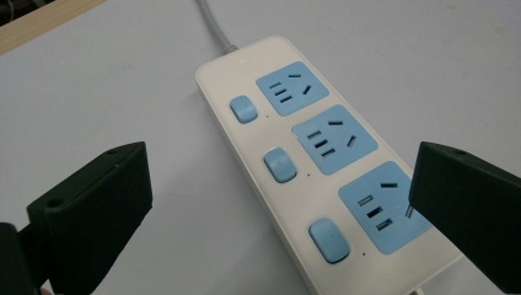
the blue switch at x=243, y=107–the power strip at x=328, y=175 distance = 6.1 cm
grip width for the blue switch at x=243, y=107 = 1.2 cm
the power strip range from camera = 13.1 cm
